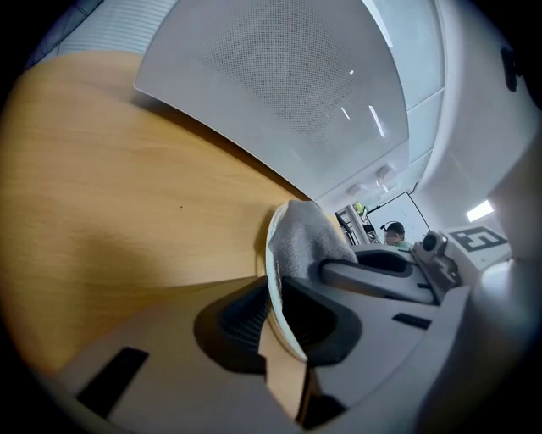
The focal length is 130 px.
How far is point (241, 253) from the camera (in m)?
0.115
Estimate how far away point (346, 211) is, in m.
1.235
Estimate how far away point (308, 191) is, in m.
0.251
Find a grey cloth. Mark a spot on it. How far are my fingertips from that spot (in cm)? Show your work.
Where the fingertips would meet: pixel (280, 275), depth ≈ 11.0 cm
Grey cloth: pixel (306, 238), depth ≈ 13.3 cm
Forward = object depth − fingertip depth = 13.3 − 11.0 = 2.3 cm
Right of the fingertips ≈ 2.8 cm
Down from the fingertips ≈ -3.0 cm
Distance = √(forward² + right² + down²) = √(2.3² + 2.8² + (-3.0)²) = 4.7 cm
